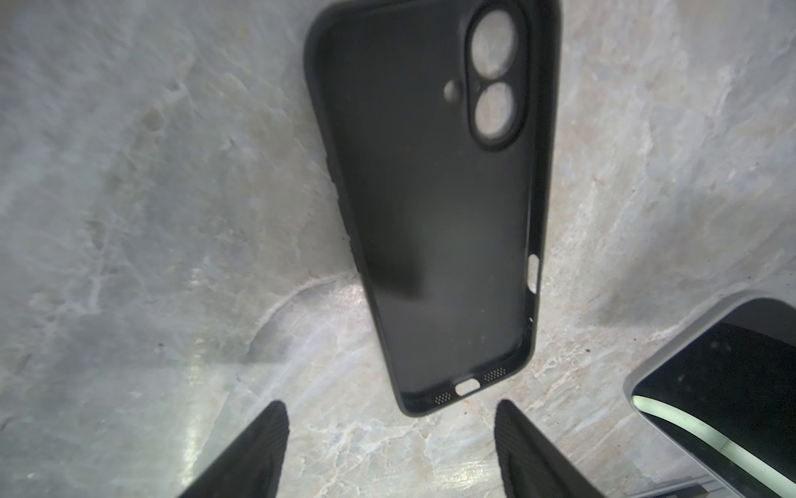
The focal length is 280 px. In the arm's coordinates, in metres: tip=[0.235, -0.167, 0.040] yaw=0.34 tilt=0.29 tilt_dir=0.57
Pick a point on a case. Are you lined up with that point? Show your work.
Case: pixel (430, 238)
Spot straight below the gripper: (368, 351)
Offset right in the picture ≈ 0.025 m
Offset up in the picture ≈ 0.047 m
Picture right, in the arm's axes = (cos(yaw), sin(yaw)) = (cos(0.34), sin(0.34)) = (0.943, 0.333)
Picture up, in the arm's axes = (-sin(yaw), cos(yaw)) = (-0.333, 0.943)
Move = offset right × picture right + offset up × picture up = 0.025 × (0.943, 0.333) + 0.047 × (-0.333, 0.943) = (0.008, 0.053) m
New position = tip + move = (0.235, -0.167) + (0.008, 0.053) = (0.243, -0.114) m
Distance to move = √(0.008² + 0.053²) = 0.054 m
Lined up (within 0.02 m)? 0.054 ≥ 0.02, so no
